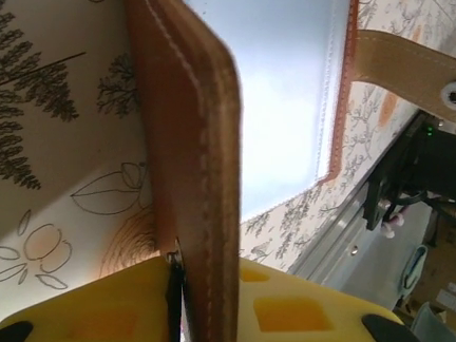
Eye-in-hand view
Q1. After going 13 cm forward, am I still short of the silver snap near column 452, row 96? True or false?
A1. False.

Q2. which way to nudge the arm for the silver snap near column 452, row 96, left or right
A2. Hmm, right.

